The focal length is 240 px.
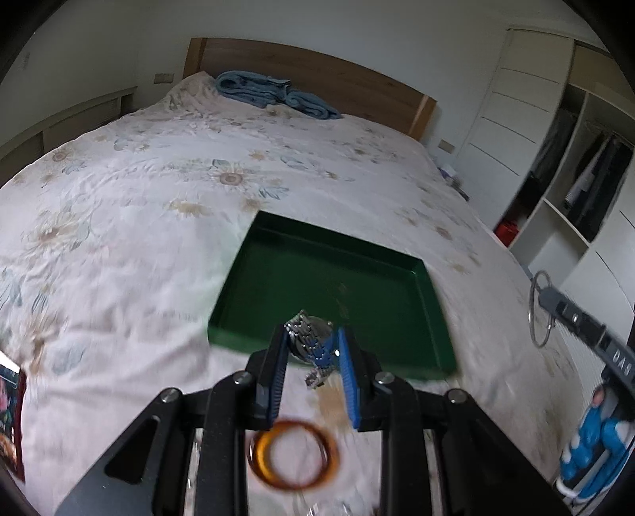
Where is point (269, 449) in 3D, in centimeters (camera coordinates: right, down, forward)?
(-4.0, 16.4, 17.2)

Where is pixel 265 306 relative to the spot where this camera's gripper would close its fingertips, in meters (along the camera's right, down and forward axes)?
(-0.058, 0.012, 0.155)

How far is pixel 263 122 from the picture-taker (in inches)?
38.69

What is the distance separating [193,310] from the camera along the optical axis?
0.248 metres

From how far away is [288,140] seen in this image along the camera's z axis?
2.691 feet

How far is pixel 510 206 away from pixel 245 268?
1.834 metres

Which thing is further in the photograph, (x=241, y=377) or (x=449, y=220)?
(x=449, y=220)

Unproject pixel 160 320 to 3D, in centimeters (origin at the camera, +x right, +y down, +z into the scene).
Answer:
(-16.7, 5.9, 22.4)

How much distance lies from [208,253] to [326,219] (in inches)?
9.47

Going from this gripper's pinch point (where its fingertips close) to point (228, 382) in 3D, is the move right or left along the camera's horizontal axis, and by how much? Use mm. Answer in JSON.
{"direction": "left", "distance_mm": 30}

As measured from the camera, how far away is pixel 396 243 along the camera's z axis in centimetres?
48.5

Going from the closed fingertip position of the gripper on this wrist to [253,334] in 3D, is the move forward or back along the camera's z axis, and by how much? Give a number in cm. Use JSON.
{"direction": "forward", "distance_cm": 12.3}

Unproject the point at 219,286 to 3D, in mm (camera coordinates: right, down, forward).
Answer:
(-115, 23, 282)

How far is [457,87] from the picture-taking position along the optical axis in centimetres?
132.2

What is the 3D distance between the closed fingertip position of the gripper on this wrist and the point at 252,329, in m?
0.148

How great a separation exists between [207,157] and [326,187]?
0.317 meters

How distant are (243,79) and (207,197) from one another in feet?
3.652

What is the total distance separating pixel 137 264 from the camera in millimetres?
260

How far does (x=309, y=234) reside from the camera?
0.389m

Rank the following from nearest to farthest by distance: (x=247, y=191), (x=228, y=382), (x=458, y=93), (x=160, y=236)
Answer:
(x=228, y=382)
(x=160, y=236)
(x=247, y=191)
(x=458, y=93)

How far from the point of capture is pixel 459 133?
1632 mm

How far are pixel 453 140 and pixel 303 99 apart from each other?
4.645 ft

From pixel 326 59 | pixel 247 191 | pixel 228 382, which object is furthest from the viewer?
pixel 326 59

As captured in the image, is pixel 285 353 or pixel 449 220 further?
pixel 449 220

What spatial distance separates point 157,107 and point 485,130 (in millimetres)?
2328

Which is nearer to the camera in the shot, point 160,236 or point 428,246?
point 160,236

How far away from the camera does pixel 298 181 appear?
1.849ft
